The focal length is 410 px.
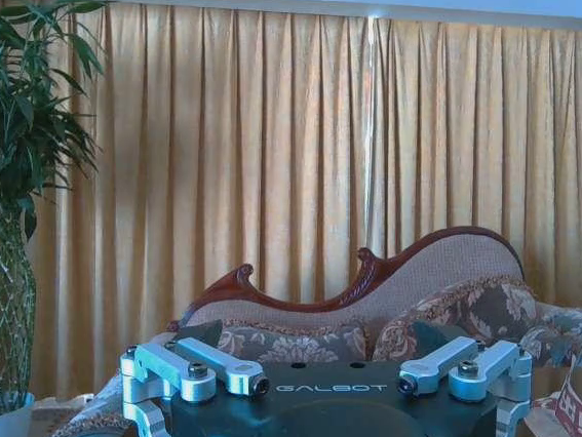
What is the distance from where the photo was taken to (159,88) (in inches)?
93.35

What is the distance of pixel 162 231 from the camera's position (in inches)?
93.25

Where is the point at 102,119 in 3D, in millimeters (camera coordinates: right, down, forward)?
(-1075, -563, 2334)

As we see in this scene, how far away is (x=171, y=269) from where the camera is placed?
2.37m

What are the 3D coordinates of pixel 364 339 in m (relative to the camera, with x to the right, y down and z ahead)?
(0.309, 0.504, 1.665)

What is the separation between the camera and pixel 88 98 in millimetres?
2331

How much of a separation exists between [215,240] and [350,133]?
1028 mm

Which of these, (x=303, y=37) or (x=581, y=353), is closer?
(x=581, y=353)

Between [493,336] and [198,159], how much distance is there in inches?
69.86

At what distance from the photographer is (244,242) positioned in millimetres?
2399

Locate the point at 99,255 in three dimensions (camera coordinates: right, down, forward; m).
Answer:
(-1.087, 0.213, 2.296)

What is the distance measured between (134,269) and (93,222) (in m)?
0.35

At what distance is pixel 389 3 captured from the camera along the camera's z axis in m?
2.22

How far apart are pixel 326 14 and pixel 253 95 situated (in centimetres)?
66.9

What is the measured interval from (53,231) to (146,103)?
89.8cm

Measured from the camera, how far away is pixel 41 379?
2.27 metres

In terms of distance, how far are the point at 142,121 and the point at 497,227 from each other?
2.25 meters

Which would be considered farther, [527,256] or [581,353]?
[527,256]

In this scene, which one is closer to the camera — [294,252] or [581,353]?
[581,353]

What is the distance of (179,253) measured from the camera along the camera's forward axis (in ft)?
7.80

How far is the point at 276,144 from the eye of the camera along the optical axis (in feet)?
7.93
